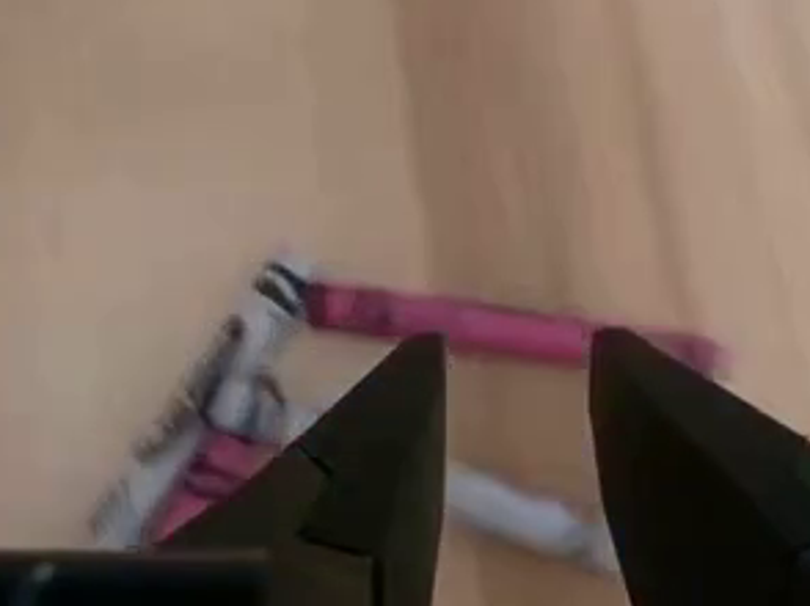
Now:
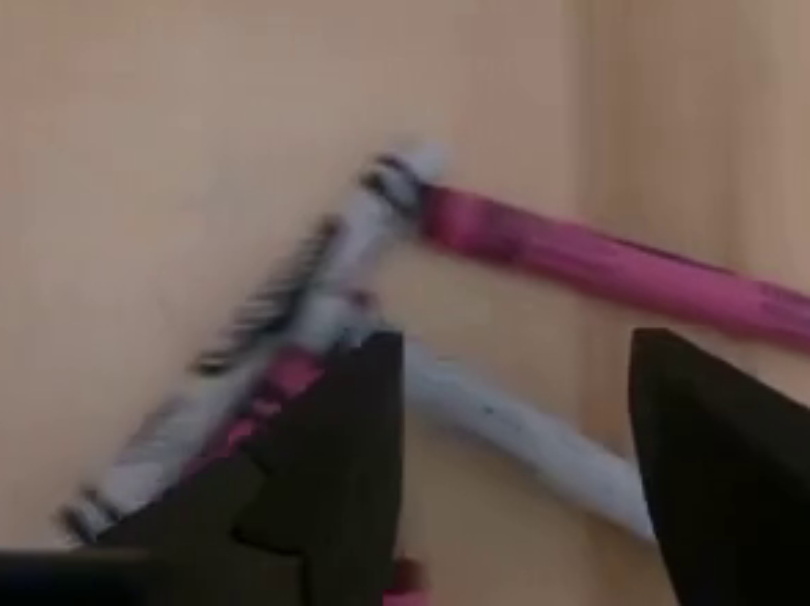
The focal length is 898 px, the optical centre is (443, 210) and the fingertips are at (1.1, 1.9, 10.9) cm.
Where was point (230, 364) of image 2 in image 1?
[166, 447]
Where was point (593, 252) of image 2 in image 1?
[449, 318]
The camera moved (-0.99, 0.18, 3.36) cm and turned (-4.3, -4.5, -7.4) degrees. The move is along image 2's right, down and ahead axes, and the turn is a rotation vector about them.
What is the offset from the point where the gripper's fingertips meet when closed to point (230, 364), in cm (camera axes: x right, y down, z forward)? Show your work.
Match in image 1: (166, 447)
Lens distortion: small
Without the rotation = (166, 447) rotated by (4.3, 4.5, 7.4) degrees = (222, 340)
Parallax in y = 340 - 364 = -24 px
Pixels from centre = 340 - 210 = 130 px
Depth = (focal length * move down - pixels from centre * move ahead) / parallax = (898 * 0.18 - 130 * 3.36) / (-24) = (161.64 - 436.8) / (-24) = -275.16 / (-24) = 11.5 cm
Right of the camera = (x - centre x) * depth / focal length = (230 - 443) * 11.5 / 898 = -2.7 cm
Down from the camera = (y - centre y) * depth / focal length = (364 - 210) * 11.5 / 898 = 2.0 cm
From the fingertips = (right, down, depth) - fingertips = (-2.7, 2.0, 11.5) - (1.1, 1.9, 10.9) = (-3.8, 0.1, 0.6) cm
If I closed now, would that point be between the fingertips? maybe
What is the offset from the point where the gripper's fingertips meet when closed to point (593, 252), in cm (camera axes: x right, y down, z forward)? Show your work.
Match in image 1: (449, 318)
Lens distortion: small
Without the rotation = (449, 318) rotated by (4.3, 4.5, 7.4) degrees = (510, 255)
Parallax in x = 510 - 593 = -83 px
Pixels from centre = 510 - 443 = 67 px
Depth = (focal length * move right - pixels from centre * move ahead) / parallax = (898 * (-0.99) - 67 * 3.36) / (-83) = (-889.02 - 225.12) / (-83) = -1114.14 / (-83) = 13.4 cm
Right of the camera = (x - centre x) * depth / focal length = (593 - 443) * 13.4 / 898 = 2.2 cm
Down from the camera = (y - centre y) * depth / focal length = (252 - 210) * 13.4 / 898 = 0.6 cm
From the fingertips = (right, down, depth) - fingertips = (2.2, 0.6, 13.4) - (1.1, 1.9, 10.9) = (1.1, -1.3, 2.5) cm
If I closed now, would that point be between the fingertips? no
